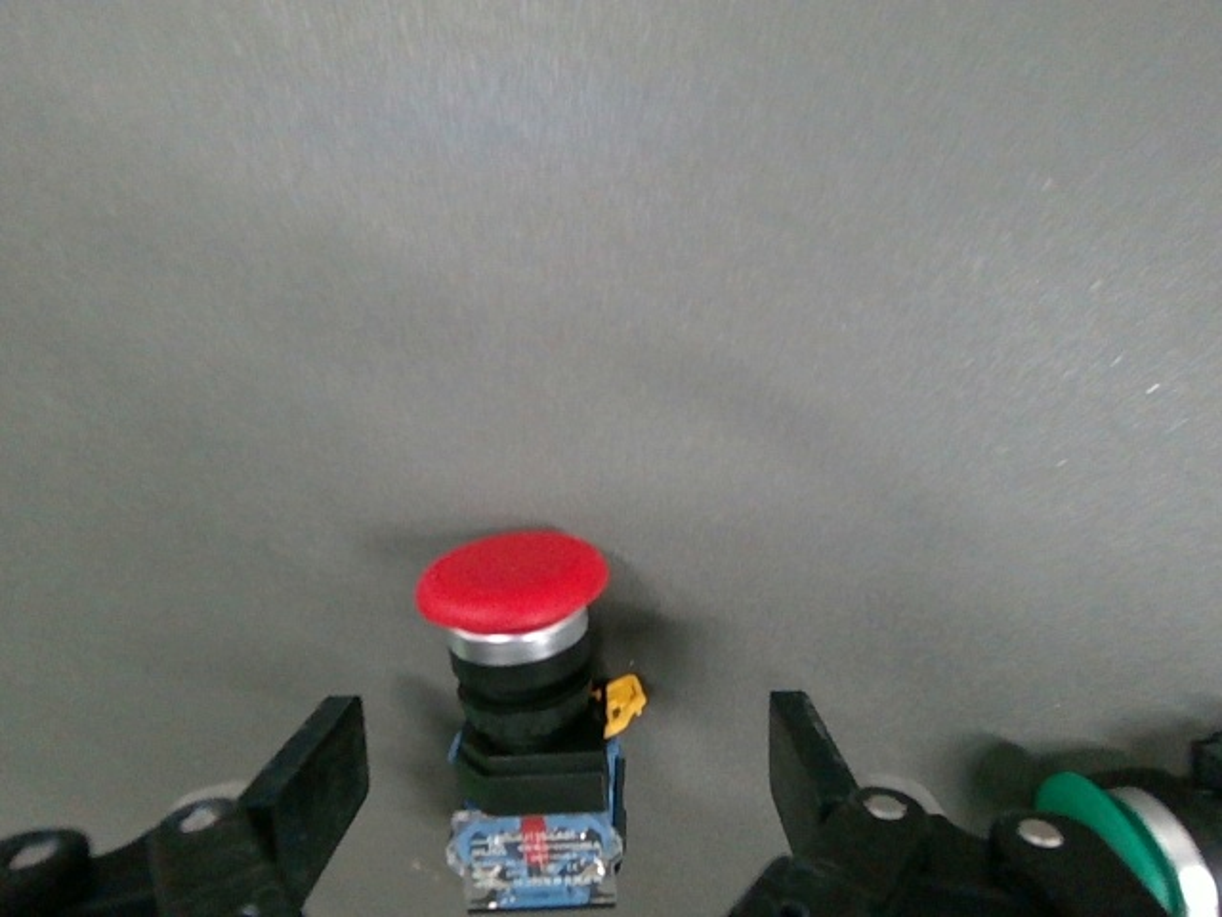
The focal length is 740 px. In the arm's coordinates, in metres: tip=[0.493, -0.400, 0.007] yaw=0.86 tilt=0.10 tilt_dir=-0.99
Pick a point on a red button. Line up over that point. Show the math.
Red button: at (518, 707)
Spot straight below the gripper: (570, 746)
Gap right in the image ≈ -0.007 m
Gap up in the image ≈ 0.020 m
Image right, in the arm's axes = (cos(yaw), sin(yaw)) = (cos(0.86), sin(0.86)) = (0.652, 0.758)
Image up, in the arm's axes = (-sin(yaw), cos(yaw)) = (-0.758, 0.652)
Move = gap right * image right + gap up * image up = -0.007 * (0.652, 0.758) + 0.020 * (-0.758, 0.652) = (-0.020, 0.008) m
Goal = tip + move = (0.493, -0.400) + (-0.020, 0.008) = (0.473, -0.392) m
Distance to move = sqrt((-0.020)^2 + 0.008^2) = 0.022 m
Lined up before the move (within 0.02 m)? 0.022 >= 0.02, so no
